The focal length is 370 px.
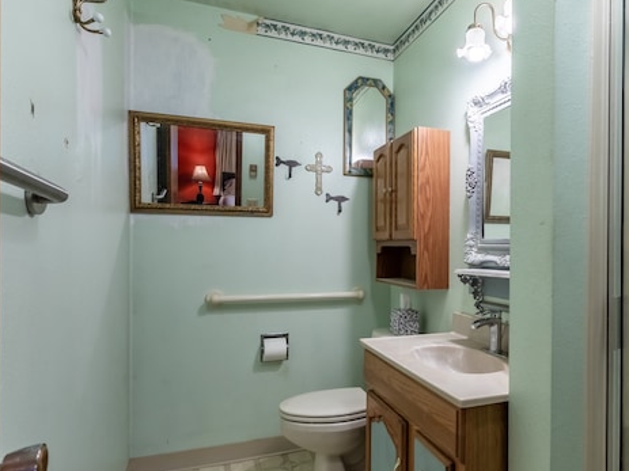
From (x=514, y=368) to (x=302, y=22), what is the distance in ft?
7.02

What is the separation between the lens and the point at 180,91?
6.76 ft

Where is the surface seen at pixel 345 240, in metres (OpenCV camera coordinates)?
(0.20, 0.03, 2.34)

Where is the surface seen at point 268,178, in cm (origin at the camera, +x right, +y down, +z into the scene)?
(-27, -34, 218)

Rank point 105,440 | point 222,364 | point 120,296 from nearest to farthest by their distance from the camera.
point 105,440
point 120,296
point 222,364

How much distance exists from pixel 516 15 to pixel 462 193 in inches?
35.8

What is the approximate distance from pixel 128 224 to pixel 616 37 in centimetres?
209

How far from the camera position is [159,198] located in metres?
2.04

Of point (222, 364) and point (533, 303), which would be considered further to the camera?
point (222, 364)

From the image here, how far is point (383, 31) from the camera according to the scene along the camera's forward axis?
2.25 m

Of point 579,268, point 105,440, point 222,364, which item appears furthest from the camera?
point 222,364

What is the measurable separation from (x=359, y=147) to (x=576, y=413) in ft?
5.95

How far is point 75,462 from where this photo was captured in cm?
115

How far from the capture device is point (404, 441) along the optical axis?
1277 mm

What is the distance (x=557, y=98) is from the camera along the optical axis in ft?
2.82

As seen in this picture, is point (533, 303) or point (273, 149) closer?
point (533, 303)

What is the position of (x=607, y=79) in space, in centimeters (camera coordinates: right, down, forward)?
(73, -39, 87)

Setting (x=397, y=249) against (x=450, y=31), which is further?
(x=397, y=249)

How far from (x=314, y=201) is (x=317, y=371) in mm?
1044

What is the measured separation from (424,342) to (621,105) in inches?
42.3

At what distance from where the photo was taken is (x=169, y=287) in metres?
2.07

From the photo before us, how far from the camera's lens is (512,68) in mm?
984

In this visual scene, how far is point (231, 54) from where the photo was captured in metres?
2.13
